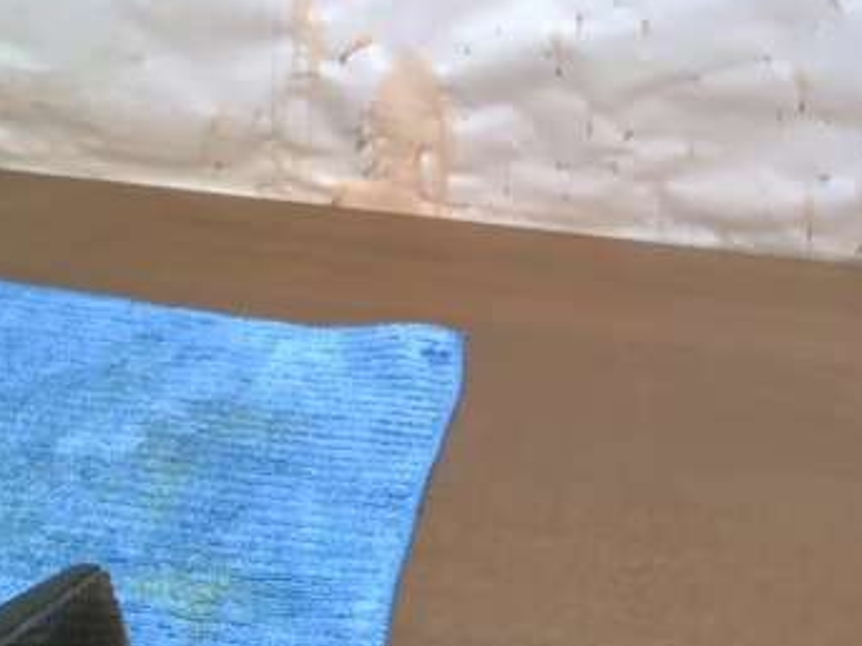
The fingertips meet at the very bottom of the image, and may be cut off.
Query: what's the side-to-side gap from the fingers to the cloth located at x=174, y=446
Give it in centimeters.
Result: 16.1 cm left.
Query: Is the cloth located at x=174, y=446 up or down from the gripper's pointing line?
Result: Down.
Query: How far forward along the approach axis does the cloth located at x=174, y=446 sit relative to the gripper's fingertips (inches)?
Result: 8.8 in.
